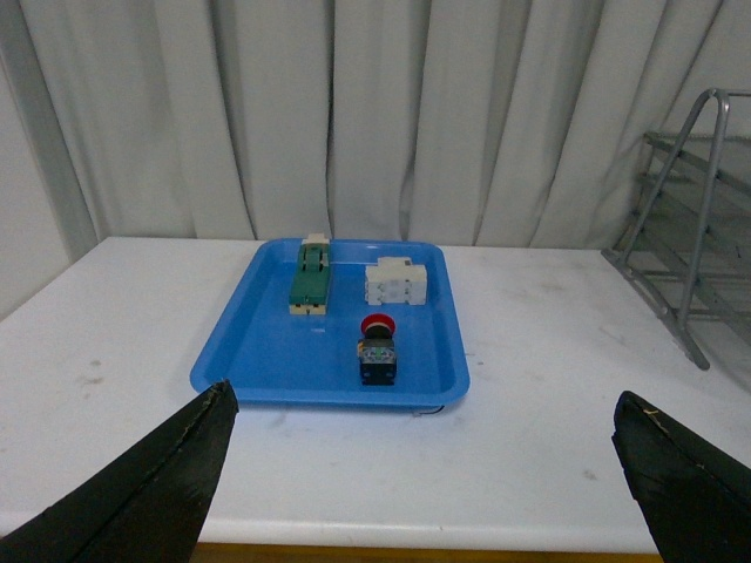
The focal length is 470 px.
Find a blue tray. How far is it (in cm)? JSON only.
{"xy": [279, 358], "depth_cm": 50.3}
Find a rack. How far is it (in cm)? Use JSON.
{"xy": [674, 246], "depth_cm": 60.7}
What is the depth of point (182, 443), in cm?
7.8
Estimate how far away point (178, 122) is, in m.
0.62
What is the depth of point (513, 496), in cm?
36.8
